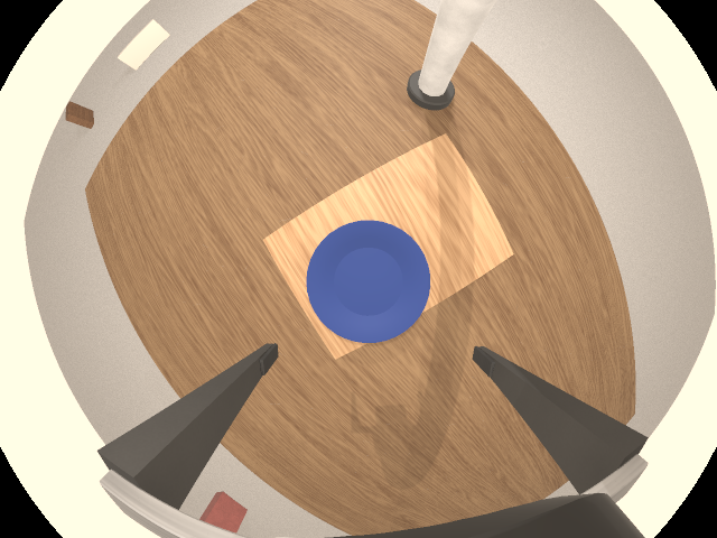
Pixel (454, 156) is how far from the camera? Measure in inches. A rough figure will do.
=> 15 in.
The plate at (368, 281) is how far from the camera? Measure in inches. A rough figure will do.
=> 16 in.
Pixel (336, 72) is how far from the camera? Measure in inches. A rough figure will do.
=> 15 in.
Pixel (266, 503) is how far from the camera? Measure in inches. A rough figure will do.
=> 52 in.
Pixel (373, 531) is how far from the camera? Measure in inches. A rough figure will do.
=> 19 in.
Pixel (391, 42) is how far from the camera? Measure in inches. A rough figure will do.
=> 15 in.
